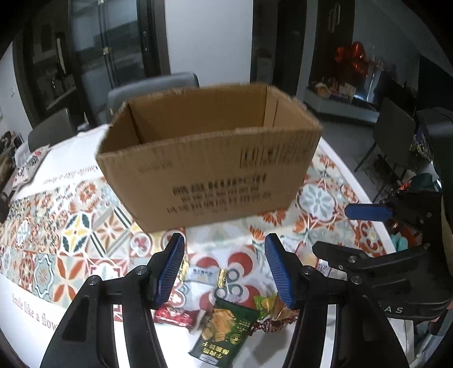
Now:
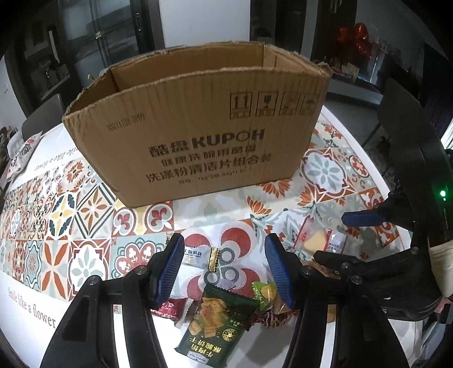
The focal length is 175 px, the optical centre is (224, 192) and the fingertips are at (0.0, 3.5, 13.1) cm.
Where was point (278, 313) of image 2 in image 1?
[275, 319]
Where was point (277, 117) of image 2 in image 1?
[277, 165]
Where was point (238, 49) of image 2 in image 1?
[245, 92]
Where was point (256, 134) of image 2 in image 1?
[259, 178]
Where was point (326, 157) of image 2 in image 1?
[319, 188]
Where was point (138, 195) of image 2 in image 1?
[156, 223]
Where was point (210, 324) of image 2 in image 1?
[220, 330]
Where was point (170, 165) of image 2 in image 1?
[188, 201]
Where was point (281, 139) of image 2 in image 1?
[279, 180]
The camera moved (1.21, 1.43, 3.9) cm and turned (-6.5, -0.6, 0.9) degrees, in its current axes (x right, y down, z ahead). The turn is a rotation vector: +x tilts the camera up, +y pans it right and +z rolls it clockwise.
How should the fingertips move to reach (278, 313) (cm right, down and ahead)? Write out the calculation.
Same point in image 1: (275, 319)
Lens distortion: too large to triangulate
Depth ≈ 11.7 cm
Right of the camera ≈ 4.6 cm
Down from the camera ≈ 10.2 cm
From the fingertips = (right, down, depth) - fingertips = (4.6, 10.2, 11.7) - (0.0, 3.5, 13.1) = (4.6, 6.7, -1.4) cm
Between the fingers? no
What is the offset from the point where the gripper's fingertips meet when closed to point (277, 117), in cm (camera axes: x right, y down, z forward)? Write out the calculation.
Same point in image 1: (277, 165)
Lens distortion: too large to triangulate
Depth ≈ 13.5 cm
Right of the camera ≈ 4.6 cm
Down from the camera ≈ -6.5 cm
From the fingertips = (right, down, depth) - fingertips = (4.6, -6.5, 13.5) - (0.0, 3.5, 13.1) = (4.6, -10.0, 0.4) cm
Between the fingers? no
